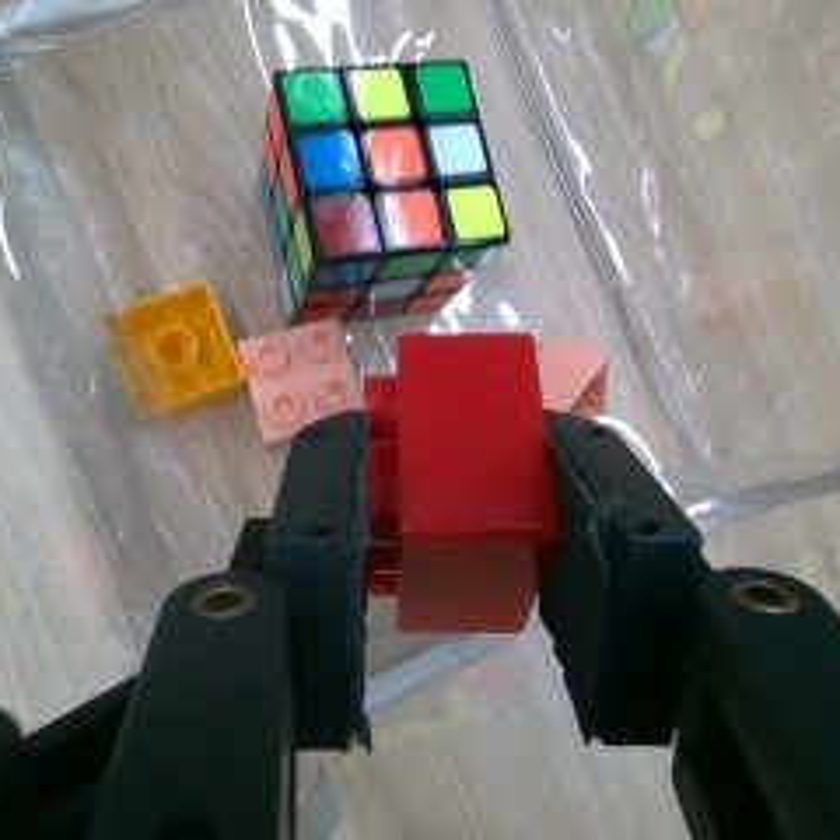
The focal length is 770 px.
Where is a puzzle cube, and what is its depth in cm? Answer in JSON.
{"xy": [379, 180], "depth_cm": 20.1}
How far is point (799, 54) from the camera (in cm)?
31.4
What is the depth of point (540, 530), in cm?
8.9
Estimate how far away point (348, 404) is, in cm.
23.0
